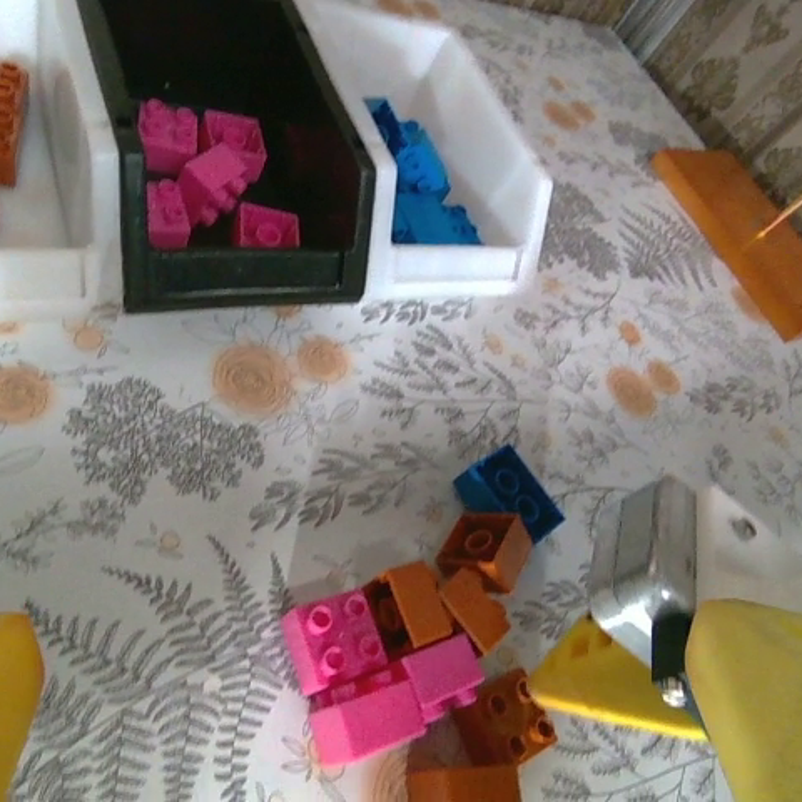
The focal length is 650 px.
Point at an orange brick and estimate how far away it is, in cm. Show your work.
Location: (480, 614)
Opposite edges: (452, 577), (500, 641)
Apparent size = sqrt((500 - 452)^2 + (641 - 577)^2) = 80 px
Physical size ≈ 3.2 cm
Distance from the camera = focal length * physical size / apparent size = 650 * 3.2 / 80 = 26.0 cm
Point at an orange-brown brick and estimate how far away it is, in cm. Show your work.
Location: (487, 542)
Opposite edges: (451, 533), (524, 560)
Apparent size = sqrt((524 - 451)^2 + (560 - 533)^2) = 78 px
Physical size ≈ 3.7 cm
Distance from the camera = focal length * physical size / apparent size = 650 * 3.7 / 78 = 30.8 cm
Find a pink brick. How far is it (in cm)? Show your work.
Location: (331, 634)
Opposite edges: (291, 655), (374, 626)
Apparent size = sqrt((374 - 291)^2 + (655 - 626)^2) = 88 px
Physical size ≈ 3.5 cm
Distance from the camera = focal length * physical size / apparent size = 650 * 3.5 / 88 = 25.9 cm
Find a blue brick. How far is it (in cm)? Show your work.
Location: (498, 483)
Opposite edges: (477, 461), (537, 541)
Apparent size = sqrt((537 - 477)^2 + (541 - 461)^2) = 100 px
Physical size ≈ 4.8 cm
Distance from the camera = focal length * physical size / apparent size = 650 * 4.8 / 100 = 31.2 cm
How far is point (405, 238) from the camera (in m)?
0.374
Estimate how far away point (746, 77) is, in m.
0.713
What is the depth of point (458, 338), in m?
0.394
